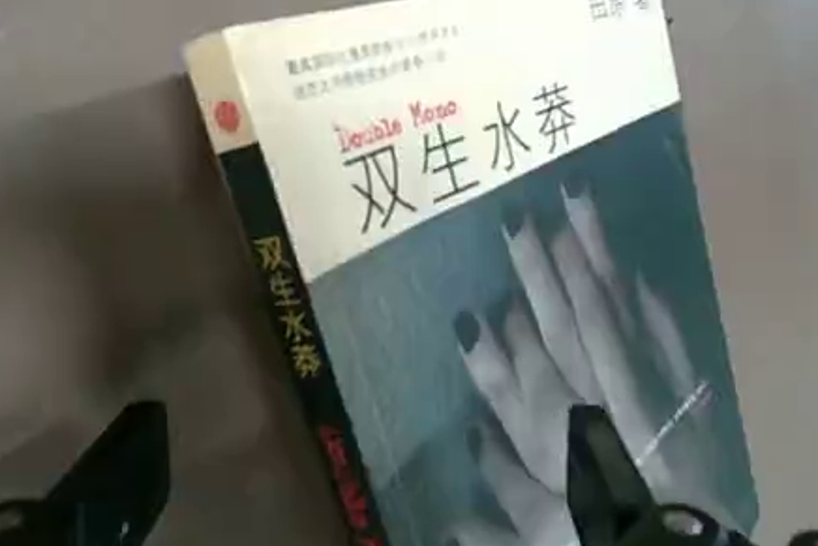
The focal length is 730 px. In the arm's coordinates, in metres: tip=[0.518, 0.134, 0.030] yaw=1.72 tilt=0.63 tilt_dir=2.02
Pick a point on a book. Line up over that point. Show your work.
Book: at (501, 267)
Where the gripper would land: (372, 419)
Error right in the picture ≈ 0.038 m
Error up in the picture ≈ 0.031 m
Picture right, in the arm's axes = (cos(yaw), sin(yaw)) = (cos(1.72), sin(1.72)) = (-0.149, 0.989)
Picture up, in the arm's axes = (-sin(yaw), cos(yaw)) = (-0.989, -0.149)
Move = error right × picture right + error up × picture up = 0.038 × (-0.149, 0.989) + 0.031 × (-0.989, -0.149) = (-0.036, 0.033) m
Target = tip + move = (0.518, 0.134) + (-0.036, 0.033) = (0.482, 0.167) m
Distance to move = √((-0.036)² + 0.033²) = 0.049 m
Lined up before the move (within 0.02 m)? 0.049 ≥ 0.02, so no
